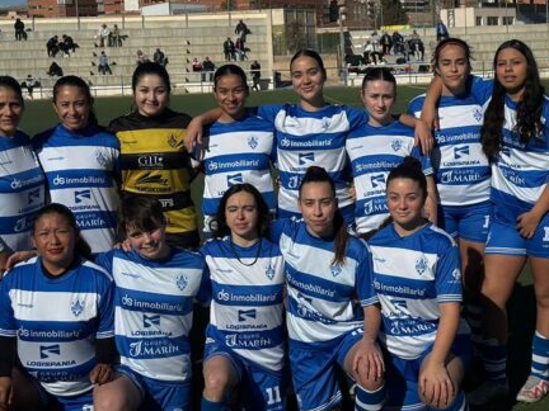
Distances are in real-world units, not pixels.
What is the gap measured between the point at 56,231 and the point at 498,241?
6.99ft

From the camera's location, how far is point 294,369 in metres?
4.14

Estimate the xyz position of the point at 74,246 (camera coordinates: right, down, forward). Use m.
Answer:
(-0.86, 0.17, 4.05)

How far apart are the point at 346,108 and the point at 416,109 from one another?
0.43 m

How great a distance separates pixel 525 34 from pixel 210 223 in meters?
41.8

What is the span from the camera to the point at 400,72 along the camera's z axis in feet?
117

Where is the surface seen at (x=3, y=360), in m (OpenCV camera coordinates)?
(-1.14, 0.66, 4.05)

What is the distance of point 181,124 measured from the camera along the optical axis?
509 centimetres

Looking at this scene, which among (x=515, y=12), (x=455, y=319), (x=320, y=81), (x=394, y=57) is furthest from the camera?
(x=515, y=12)

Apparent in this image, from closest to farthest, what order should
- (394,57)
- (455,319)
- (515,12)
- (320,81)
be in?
(455,319) < (320,81) < (394,57) < (515,12)

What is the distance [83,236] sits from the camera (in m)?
4.89

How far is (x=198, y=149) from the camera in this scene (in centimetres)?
509

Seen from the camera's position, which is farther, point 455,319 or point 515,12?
point 515,12

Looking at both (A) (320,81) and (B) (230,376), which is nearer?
(B) (230,376)

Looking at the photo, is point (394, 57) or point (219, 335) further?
point (394, 57)

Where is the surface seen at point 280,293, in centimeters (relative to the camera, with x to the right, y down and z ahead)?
(4, 40, 411)

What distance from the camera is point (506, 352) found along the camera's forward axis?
446 cm

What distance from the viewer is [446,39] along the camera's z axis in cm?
489

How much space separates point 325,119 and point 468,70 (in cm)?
84

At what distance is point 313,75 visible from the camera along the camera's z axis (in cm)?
472

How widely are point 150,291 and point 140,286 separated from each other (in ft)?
0.16

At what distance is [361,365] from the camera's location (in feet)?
12.4

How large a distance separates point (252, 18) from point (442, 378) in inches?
1545
